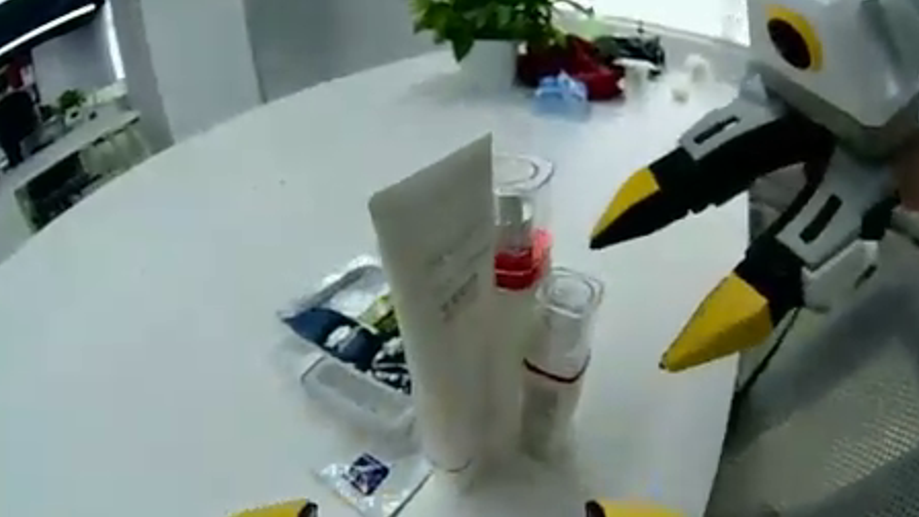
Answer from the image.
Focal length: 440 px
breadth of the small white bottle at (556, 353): 30mm
